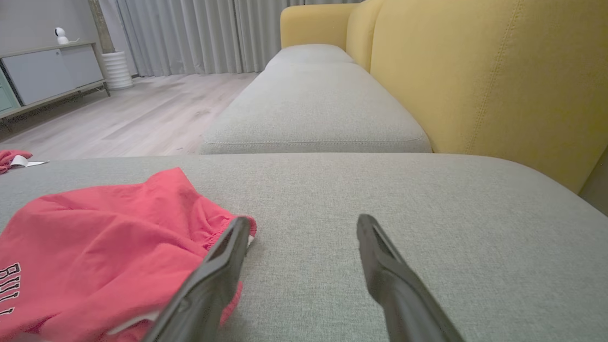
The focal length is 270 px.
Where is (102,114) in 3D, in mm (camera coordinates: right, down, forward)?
(-1644, -465, 2180)

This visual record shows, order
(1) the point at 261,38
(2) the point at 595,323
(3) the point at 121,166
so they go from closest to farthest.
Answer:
(2) the point at 595,323 → (3) the point at 121,166 → (1) the point at 261,38

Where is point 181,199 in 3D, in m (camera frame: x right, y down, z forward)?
(-0.117, 0.027, 0.252)

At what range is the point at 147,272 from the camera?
15.4cm

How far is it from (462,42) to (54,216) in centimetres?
69.5

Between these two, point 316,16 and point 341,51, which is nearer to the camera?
point 341,51

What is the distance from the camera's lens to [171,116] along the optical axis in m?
2.036

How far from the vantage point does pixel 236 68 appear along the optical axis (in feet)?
12.140

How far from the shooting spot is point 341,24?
256.8cm

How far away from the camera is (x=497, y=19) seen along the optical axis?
479mm

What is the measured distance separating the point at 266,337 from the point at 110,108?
2795 mm

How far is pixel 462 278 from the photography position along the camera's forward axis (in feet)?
0.698

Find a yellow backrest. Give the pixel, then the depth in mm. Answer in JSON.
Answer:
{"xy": [494, 66], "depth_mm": 491}

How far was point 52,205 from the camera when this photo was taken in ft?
0.733

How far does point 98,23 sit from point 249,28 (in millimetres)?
1618

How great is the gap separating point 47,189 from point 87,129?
6.246 ft

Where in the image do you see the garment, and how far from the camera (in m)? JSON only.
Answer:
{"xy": [92, 246], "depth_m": 0.172}

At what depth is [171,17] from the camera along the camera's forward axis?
11.324ft

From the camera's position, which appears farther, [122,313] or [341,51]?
[341,51]
